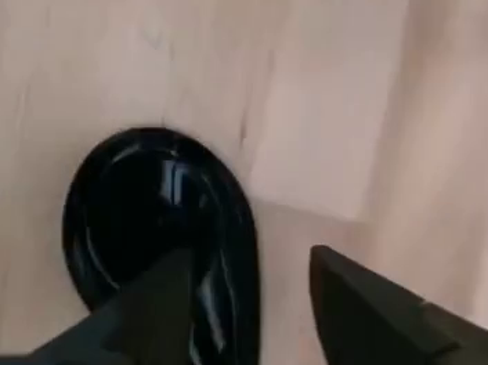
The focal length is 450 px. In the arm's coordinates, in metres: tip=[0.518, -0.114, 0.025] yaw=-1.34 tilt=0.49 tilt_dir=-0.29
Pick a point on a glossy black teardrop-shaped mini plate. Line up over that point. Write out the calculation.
Glossy black teardrop-shaped mini plate: pixel (159, 221)
Where the gripper would land: (245, 268)
Offset right in the picture ≈ -0.022 m
Offset up in the picture ≈ 0.012 m
Picture right, in the arm's axes = (cos(yaw), sin(yaw)) = (cos(-1.34), sin(-1.34)) = (0.229, -0.973)
Picture up, in the arm's axes = (-sin(yaw), cos(yaw)) = (0.973, 0.229)
Move = offset right × picture right + offset up × picture up = -0.022 × (0.229, -0.973) + 0.012 × (0.973, 0.229) = (0.007, 0.024) m
Target = tip + move = (0.518, -0.114) + (0.007, 0.024) = (0.525, -0.090) m
Length of the move = √(0.007² + 0.024²) = 0.025 m
Lined up already (within 0.02 m)? 0.025 ≥ 0.02, so no
